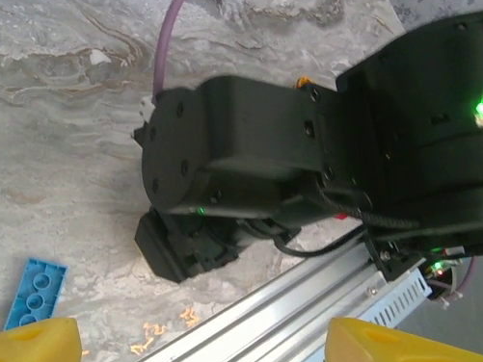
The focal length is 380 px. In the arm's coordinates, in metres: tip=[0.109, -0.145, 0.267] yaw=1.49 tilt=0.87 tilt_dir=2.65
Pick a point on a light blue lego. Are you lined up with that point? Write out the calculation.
Light blue lego: pixel (41, 281)
Where the gripper would land if lowered straight down: (71, 326)
Offset right in the image ≈ -0.029 m
Offset up in the image ≈ 0.035 m
Image right, in the arm's axes = (cos(yaw), sin(yaw)) = (cos(1.49), sin(1.49)) = (0.081, 0.997)
Image up, in the arm's axes = (-sin(yaw), cos(yaw)) = (-0.997, 0.081)
Move = offset right × image right + offset up × image up = -0.029 × (0.081, 0.997) + 0.035 × (-0.997, 0.081) = (-0.037, -0.026) m
Goal = tip + move = (0.109, -0.145) + (-0.037, -0.026) = (0.072, -0.171) m
Distance to move = √((-0.037)² + (-0.026)²) = 0.045 m
Lined up (within 0.02 m)? 0.045 ≥ 0.02, so no
